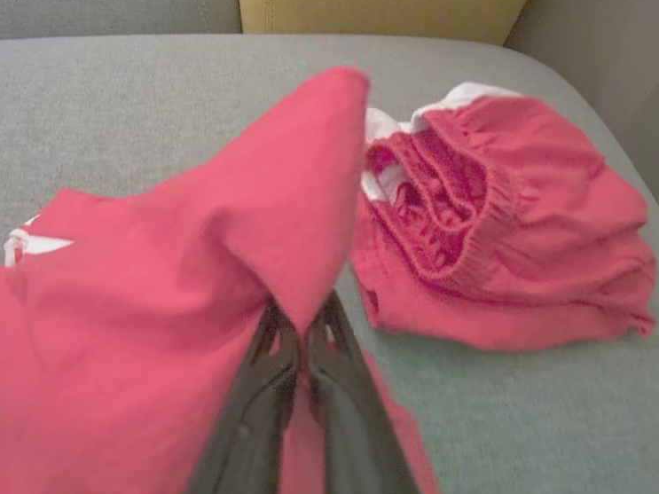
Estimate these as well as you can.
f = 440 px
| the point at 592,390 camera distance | 0.23m |
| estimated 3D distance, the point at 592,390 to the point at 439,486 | 0.10m |
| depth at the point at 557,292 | 0.22m |
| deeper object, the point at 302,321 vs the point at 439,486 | the point at 439,486 |
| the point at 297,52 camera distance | 0.35m |
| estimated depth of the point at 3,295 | 0.18m |
